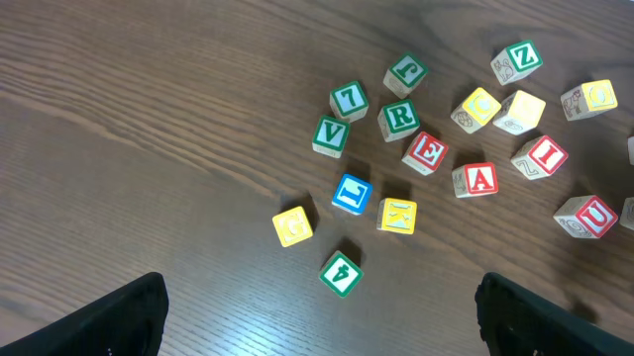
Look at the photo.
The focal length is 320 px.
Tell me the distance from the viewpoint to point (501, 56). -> About 33.3 centimetres
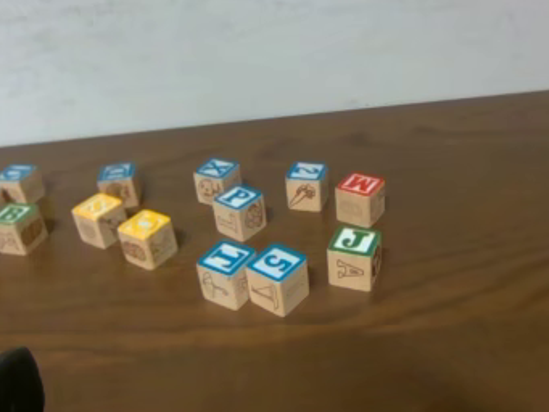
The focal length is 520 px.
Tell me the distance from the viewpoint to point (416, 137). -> About 53.6 centimetres
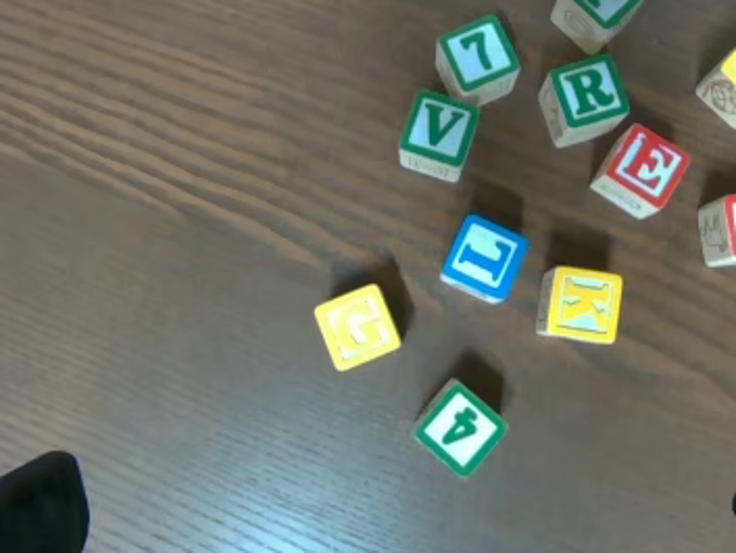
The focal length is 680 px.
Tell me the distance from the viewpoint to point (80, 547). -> About 10.0 centimetres
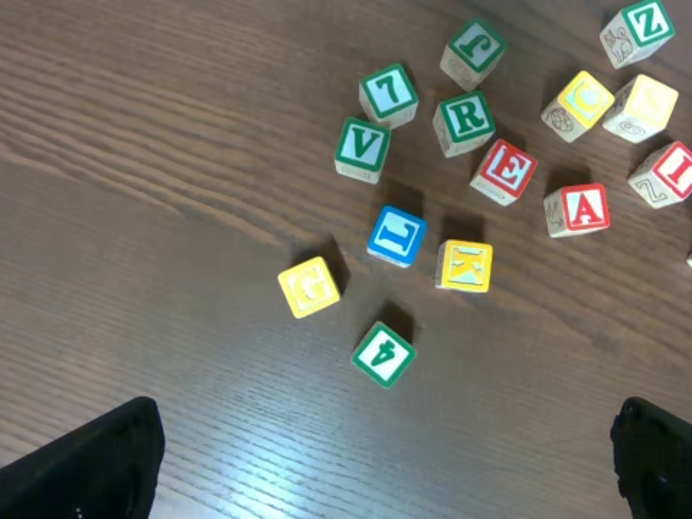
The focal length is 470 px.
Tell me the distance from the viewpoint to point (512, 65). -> About 33.0 centimetres
